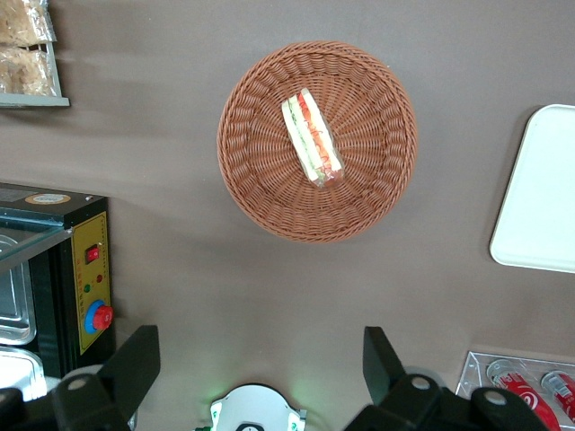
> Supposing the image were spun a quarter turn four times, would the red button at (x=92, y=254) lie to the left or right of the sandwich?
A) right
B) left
B
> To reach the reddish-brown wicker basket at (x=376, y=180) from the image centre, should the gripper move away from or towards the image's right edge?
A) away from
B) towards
B
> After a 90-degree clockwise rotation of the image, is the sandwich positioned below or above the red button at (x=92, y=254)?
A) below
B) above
A
